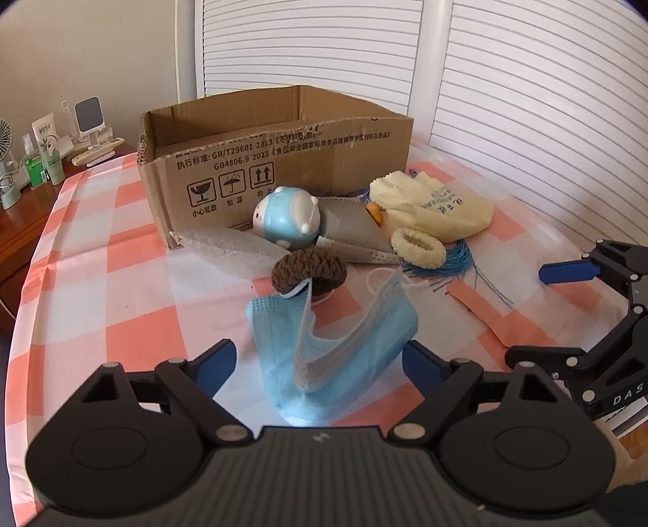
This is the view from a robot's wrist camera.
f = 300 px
<question>Work out how far point (390, 119) is from the camera's viewpoint. Reply in plain English.</question>
<answer>It's roughly 24.6 cm from the lens.</answer>
<question>From the camera's viewpoint, is the light blue face mask near (332, 349) closer in than point (384, 93)? (Y/N)</question>
<answer>Y</answer>
<question>What is the distance between the camera and point (446, 152)? Reply in plain English.</question>
<answer>Point (446, 152) sits about 46.5 cm away.</answer>
<question>I want to know how far the blue round toy near (284, 219) is from the camera. Reply in plain English.</question>
<answer>That's 19.5 cm.</answer>
<question>What is the distance between the open cardboard box near (284, 154) and the brown scrunchie near (308, 268), measured point to point? Reply in plain English.</question>
<answer>10.8 cm or so.</answer>
<question>56 cm — is point (350, 208) closer than that to the camera? (Y/N)</question>
<answer>Y</answer>
<question>Which of the brown scrunchie near (308, 268) and the open cardboard box near (284, 154) is at the greater distance from the camera? Reply in plain English.</question>
<answer>It's the open cardboard box.</answer>
